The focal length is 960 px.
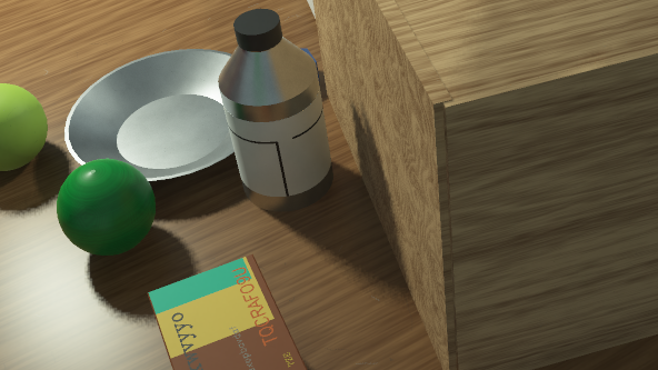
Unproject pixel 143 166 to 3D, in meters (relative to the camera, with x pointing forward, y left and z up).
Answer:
(0.735, 0.142, 0.014)

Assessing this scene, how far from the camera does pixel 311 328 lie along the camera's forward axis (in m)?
0.61

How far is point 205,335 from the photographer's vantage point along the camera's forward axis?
52.2 centimetres

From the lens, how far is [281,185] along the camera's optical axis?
668 millimetres

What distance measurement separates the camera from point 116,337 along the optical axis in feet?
2.04

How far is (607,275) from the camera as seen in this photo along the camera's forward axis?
524mm

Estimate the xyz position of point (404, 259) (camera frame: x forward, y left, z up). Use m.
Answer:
(0.609, -0.047, -0.047)

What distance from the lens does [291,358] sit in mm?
504

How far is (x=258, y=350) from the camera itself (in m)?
0.51

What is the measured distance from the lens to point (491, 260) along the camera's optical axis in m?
0.49

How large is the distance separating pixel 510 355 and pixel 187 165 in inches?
11.71

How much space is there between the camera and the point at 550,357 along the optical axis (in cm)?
56.1

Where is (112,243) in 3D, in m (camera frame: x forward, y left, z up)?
(0.641, 0.144, -0.039)
